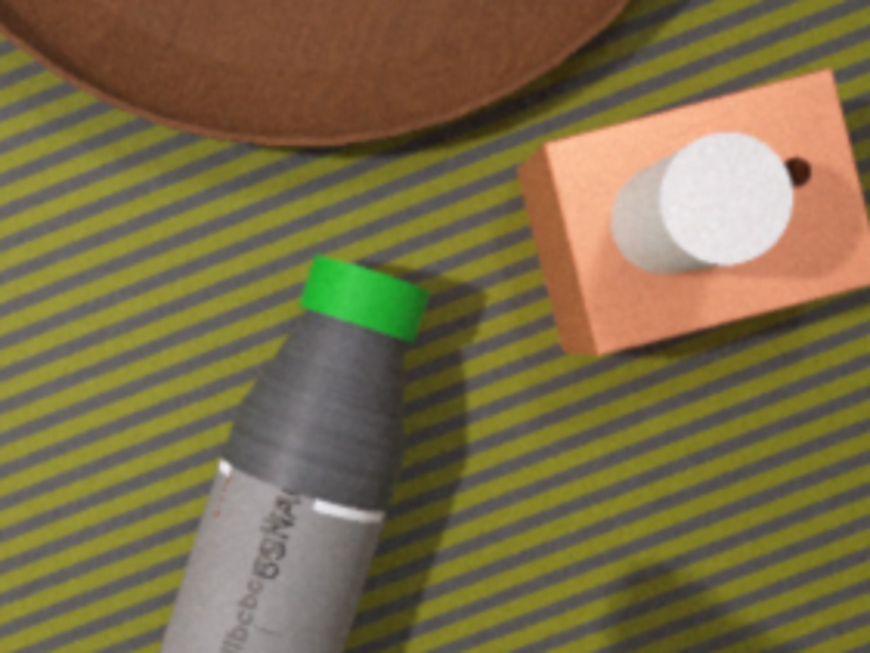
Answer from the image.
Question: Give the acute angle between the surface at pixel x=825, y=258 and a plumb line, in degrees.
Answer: 90

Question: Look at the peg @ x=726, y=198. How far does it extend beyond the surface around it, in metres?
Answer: 0.042

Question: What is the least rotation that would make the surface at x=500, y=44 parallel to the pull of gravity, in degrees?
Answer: 62

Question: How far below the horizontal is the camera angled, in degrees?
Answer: 86

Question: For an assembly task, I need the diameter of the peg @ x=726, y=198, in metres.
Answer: 0.025

